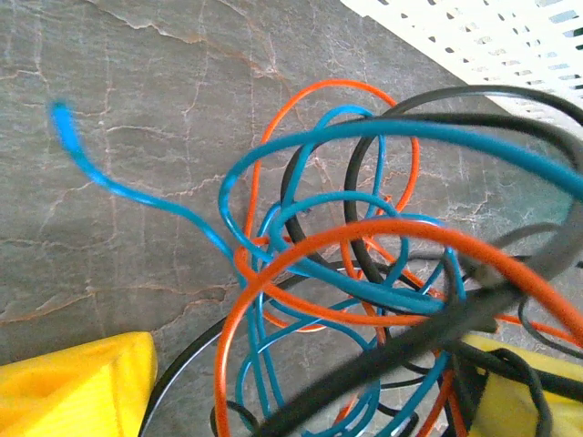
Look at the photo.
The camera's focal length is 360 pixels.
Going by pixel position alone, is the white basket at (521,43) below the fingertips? no
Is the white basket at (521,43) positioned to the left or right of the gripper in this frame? right
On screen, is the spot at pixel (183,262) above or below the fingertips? above
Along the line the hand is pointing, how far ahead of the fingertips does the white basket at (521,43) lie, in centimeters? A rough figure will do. 9
